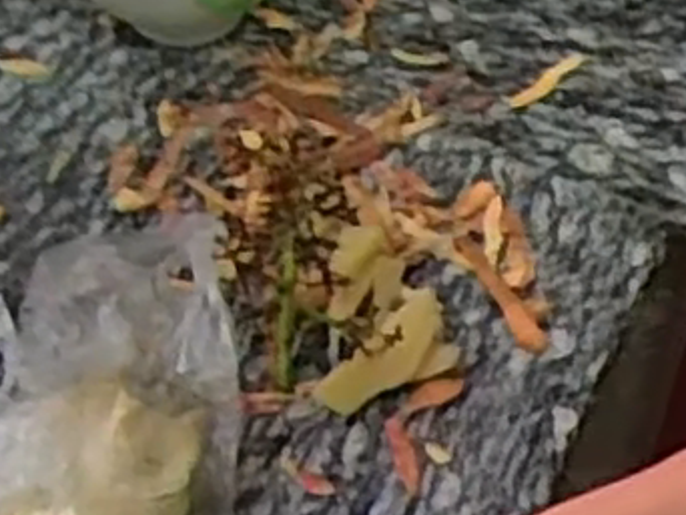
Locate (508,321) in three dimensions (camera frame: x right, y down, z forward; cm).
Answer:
(8.8, 3.4, 73.4)

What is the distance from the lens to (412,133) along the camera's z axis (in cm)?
81.9

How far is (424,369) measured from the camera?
28.03 inches

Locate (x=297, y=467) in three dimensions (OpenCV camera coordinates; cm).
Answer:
(-2.2, 10.4, 68.7)

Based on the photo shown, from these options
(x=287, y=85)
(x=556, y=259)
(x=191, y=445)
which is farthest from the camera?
(x=287, y=85)

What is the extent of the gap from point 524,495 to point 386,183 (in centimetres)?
21.0

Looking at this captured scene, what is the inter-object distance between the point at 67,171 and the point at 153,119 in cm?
6.0

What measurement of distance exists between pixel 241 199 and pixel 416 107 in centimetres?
12.0

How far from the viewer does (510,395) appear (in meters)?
0.704

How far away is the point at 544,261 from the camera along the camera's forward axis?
76.1 centimetres

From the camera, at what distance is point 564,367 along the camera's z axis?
28.19 inches

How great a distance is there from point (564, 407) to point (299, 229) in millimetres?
163

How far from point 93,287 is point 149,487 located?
3.95 inches

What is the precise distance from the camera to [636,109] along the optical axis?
0.826 m

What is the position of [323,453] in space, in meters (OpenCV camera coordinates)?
(-0.009, 0.098, 0.690)

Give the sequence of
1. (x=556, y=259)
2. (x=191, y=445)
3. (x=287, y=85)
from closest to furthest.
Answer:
(x=191, y=445), (x=556, y=259), (x=287, y=85)

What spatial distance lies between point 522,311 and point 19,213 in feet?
0.930

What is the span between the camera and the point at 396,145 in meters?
0.813

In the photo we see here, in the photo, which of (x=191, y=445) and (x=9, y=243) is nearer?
(x=191, y=445)

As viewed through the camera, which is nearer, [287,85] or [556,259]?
[556,259]

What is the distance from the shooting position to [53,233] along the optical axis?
0.778m

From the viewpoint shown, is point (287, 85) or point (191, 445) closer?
point (191, 445)

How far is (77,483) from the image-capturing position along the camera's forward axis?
61.6cm
